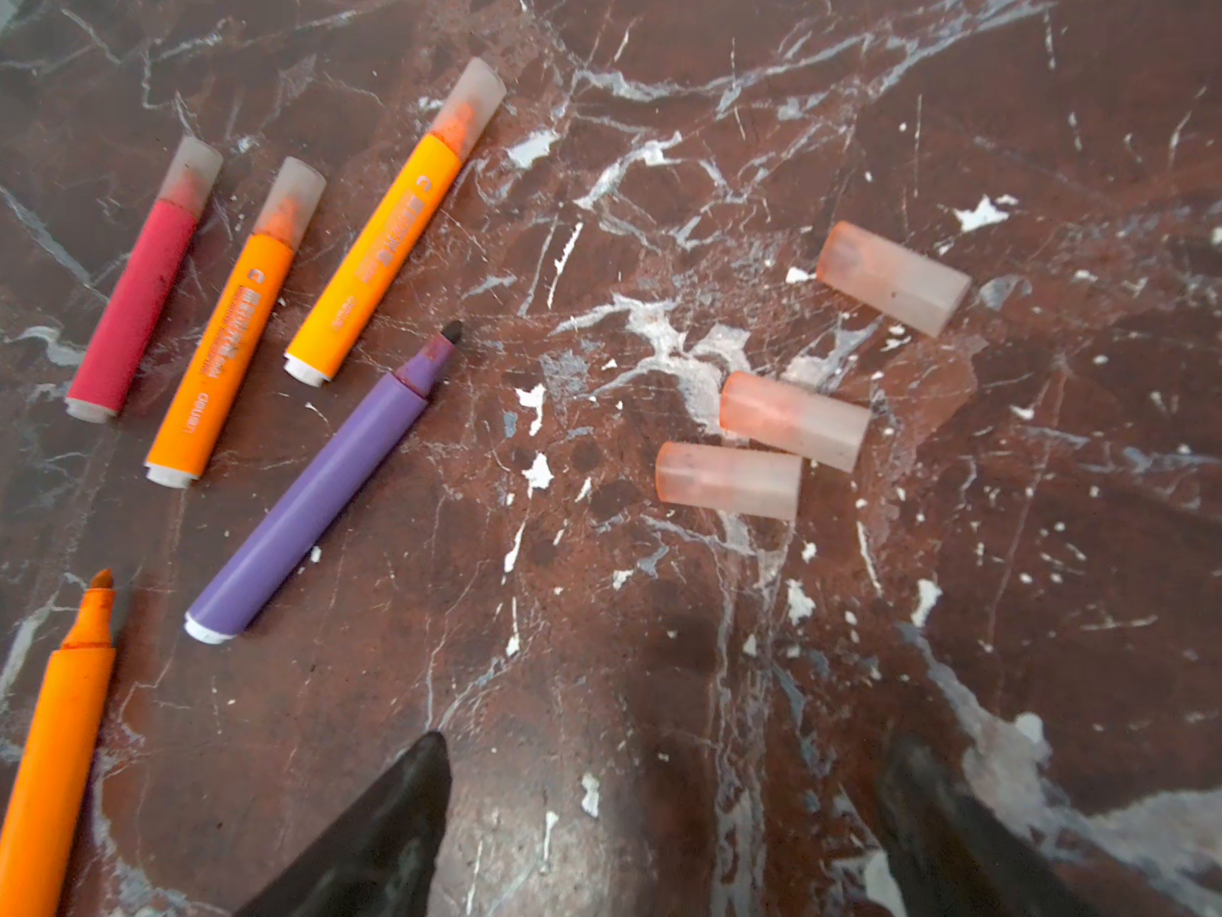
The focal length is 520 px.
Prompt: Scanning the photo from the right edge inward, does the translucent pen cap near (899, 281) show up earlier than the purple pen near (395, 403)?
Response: yes

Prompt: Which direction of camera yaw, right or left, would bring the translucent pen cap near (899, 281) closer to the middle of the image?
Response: right

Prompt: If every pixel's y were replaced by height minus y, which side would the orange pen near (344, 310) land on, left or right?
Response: left

